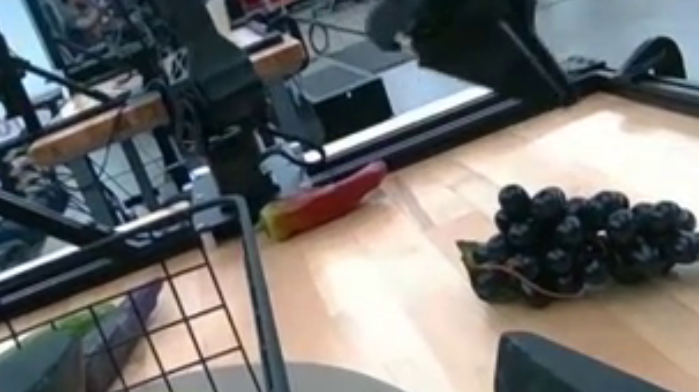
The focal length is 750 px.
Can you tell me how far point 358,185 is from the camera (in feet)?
2.395

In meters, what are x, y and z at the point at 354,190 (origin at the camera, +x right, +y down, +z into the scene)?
(0.002, -0.005, 0.729)

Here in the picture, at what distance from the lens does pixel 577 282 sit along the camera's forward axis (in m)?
0.457

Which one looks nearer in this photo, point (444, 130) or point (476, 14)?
point (476, 14)

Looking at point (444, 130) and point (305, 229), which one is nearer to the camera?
point (305, 229)

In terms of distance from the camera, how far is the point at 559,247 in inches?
18.05

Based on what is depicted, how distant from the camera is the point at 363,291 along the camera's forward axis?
22.05 inches

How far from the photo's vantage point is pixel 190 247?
76.8 centimetres

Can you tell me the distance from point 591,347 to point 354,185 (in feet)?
1.139

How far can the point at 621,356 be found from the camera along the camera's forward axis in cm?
40.3

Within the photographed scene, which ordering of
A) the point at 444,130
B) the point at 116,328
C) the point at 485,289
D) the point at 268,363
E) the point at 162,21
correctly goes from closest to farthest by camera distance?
1. the point at 268,363
2. the point at 485,289
3. the point at 116,328
4. the point at 162,21
5. the point at 444,130

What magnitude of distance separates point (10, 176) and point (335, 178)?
2046 mm

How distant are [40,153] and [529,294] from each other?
213.6 centimetres

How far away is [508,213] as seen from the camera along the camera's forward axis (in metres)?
0.483

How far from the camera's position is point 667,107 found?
2.350ft

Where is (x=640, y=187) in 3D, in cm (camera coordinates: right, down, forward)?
(20.9, -0.5, 57.9)

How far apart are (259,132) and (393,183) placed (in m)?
0.149

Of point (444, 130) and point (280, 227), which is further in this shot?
point (444, 130)

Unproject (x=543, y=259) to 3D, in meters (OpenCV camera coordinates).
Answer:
(0.112, 0.038, 0.460)

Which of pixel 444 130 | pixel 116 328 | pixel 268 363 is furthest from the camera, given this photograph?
pixel 444 130

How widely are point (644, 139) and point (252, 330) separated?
14.44 inches

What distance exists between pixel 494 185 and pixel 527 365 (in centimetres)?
58.2

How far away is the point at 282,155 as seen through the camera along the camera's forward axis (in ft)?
2.715
